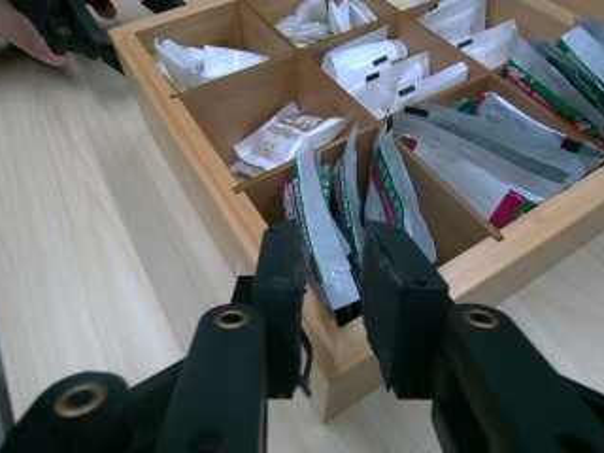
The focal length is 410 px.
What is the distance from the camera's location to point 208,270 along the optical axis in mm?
225

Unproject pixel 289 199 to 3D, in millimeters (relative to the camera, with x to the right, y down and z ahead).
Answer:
(-5, -11, 169)

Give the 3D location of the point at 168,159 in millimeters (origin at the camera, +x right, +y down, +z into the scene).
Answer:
(-83, -42, 254)

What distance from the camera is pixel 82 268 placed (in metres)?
0.227

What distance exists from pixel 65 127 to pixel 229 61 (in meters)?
0.143

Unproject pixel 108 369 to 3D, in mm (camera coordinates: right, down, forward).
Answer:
(-94, 69, 195)

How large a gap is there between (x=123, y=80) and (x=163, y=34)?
104 millimetres

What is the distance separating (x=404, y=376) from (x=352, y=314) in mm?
58

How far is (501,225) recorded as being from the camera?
171 mm

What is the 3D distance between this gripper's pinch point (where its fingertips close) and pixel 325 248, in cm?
2.3

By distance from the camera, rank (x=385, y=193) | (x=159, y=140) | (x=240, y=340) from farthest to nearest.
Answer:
1. (x=159, y=140)
2. (x=385, y=193)
3. (x=240, y=340)

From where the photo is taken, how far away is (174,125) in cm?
18.4

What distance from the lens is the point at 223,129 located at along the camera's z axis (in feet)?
0.741

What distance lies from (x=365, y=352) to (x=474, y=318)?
2.35 inches

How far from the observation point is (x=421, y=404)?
0.603 feet

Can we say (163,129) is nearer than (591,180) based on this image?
No

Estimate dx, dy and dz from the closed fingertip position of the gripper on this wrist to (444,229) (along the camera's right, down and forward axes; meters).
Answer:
(0.051, -0.007, 0.055)

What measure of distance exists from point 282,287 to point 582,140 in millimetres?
162

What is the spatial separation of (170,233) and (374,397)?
0.143 meters

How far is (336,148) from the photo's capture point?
0.175 metres

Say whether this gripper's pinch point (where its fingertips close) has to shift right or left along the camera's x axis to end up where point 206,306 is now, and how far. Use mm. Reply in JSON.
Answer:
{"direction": "left", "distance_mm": 57}

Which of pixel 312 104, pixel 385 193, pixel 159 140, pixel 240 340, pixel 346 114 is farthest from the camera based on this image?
pixel 159 140

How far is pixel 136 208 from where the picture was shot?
251mm

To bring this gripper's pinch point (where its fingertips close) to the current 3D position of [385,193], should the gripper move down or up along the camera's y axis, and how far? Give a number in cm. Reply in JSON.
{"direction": "up", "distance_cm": 2.1}

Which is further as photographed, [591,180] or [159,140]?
[159,140]

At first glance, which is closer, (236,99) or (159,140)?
(236,99)

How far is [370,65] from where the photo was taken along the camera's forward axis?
229 mm
